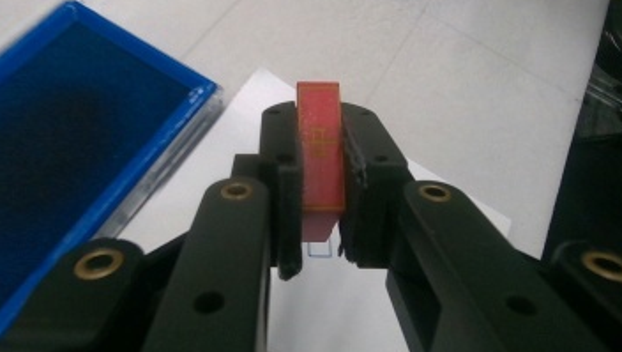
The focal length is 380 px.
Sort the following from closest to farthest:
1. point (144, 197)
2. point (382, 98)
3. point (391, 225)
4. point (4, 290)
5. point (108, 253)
point (108, 253) → point (391, 225) → point (4, 290) → point (144, 197) → point (382, 98)

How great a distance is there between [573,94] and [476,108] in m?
0.07

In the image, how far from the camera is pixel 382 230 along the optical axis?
9.0 cm

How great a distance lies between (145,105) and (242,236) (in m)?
0.12

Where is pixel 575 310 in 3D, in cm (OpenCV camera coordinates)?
(4.2, 2.2, 6.4)

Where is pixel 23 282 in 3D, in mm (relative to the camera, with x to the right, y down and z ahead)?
(-99, 36, 125)

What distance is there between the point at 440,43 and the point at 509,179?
8.9cm

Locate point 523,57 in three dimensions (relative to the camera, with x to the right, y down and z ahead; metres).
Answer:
(0.130, -0.073, 0.240)

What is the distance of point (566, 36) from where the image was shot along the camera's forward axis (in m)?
0.26

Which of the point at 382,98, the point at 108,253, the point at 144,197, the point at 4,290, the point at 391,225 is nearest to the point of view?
the point at 108,253

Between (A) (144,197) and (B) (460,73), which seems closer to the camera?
(A) (144,197)

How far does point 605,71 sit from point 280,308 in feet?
2.49

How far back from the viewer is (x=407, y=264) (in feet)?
0.27

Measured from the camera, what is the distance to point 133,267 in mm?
61

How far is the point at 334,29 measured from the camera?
0.714 ft

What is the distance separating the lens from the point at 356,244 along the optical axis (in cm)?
9.1

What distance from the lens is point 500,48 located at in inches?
9.42

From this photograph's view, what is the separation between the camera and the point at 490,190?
195 millimetres

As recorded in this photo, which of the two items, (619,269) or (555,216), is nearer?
(619,269)

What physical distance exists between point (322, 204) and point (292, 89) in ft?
0.36

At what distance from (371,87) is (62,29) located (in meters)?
0.15

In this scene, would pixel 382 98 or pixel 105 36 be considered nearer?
pixel 105 36

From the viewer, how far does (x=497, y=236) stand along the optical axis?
6.9 centimetres
